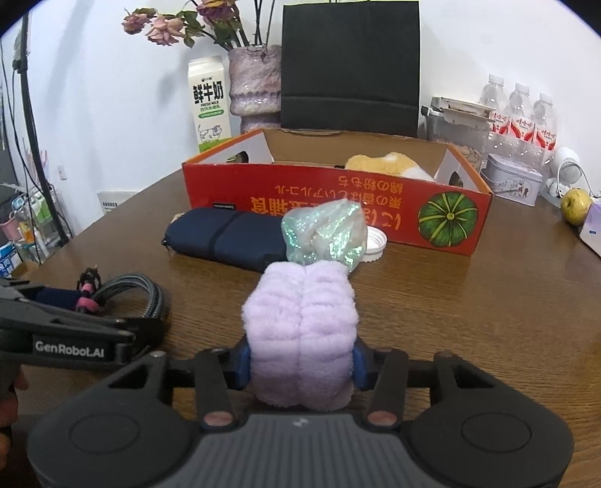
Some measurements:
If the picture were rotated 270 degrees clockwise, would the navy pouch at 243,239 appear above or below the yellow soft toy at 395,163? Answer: Below
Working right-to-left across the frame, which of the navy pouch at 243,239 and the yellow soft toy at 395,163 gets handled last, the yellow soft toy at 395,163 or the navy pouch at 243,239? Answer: The navy pouch
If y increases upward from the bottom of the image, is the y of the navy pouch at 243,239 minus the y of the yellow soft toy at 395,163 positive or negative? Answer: Negative
